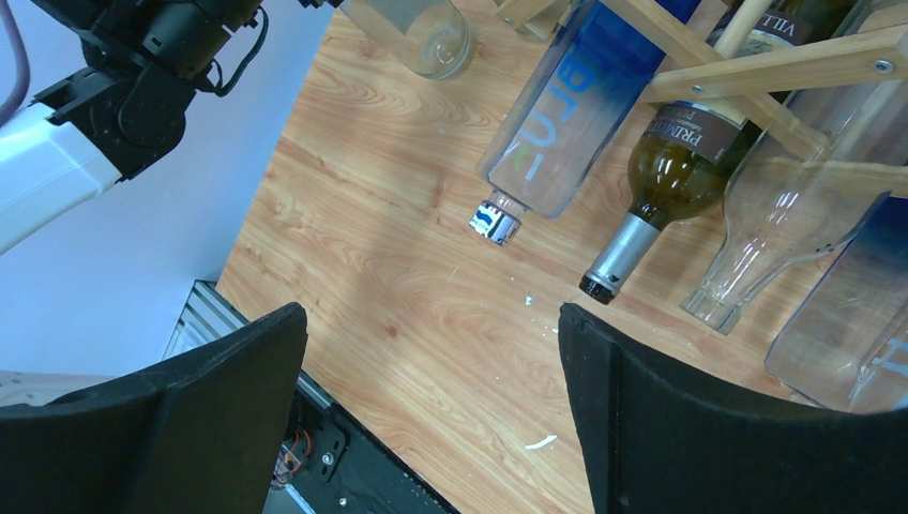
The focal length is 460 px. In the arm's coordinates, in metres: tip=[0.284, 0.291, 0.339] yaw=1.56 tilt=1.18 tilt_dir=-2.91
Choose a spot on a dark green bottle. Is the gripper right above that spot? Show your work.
Dark green bottle: pixel (698, 138)
Where the gripper would land: (617, 352)
Offset right in the image ≈ 0.086 m
Offset up in the image ≈ 0.134 m
Image right, in the arm's axes = (cos(yaw), sin(yaw)) = (cos(1.56), sin(1.56)) = (0.011, 1.000)
Image up, in the arm's axes = (-sin(yaw), cos(yaw)) = (-1.000, 0.011)
Move = offset right · image right + offset up · image up = 0.086 · (0.011, 1.000) + 0.134 · (-1.000, 0.011) = (-0.133, 0.087) m
Target = tip + move = (0.284, 0.291) + (-0.133, 0.087) = (0.151, 0.378) m
Length of the move = √((-0.133)² + 0.087²) = 0.159 m
Lined up (within 0.02 m)? 0.159 ≥ 0.02, so no
